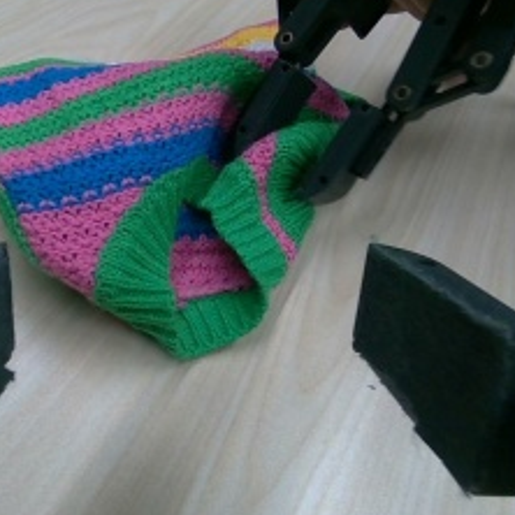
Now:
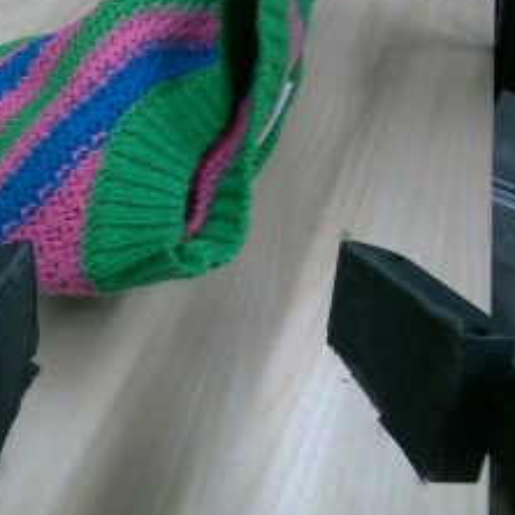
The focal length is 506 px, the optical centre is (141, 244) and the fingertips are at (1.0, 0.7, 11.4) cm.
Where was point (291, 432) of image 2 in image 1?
[317, 435]
